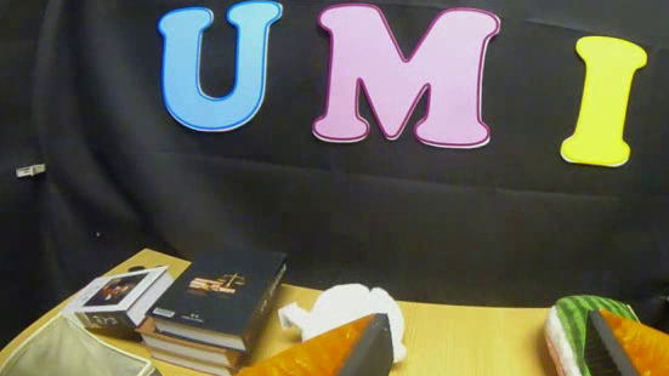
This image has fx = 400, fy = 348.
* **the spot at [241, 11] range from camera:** 81 cm
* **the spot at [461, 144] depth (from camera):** 78 cm
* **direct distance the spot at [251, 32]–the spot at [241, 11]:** 7 cm
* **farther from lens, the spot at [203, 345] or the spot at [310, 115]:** The spot at [310, 115]
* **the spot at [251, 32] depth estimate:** 82 cm
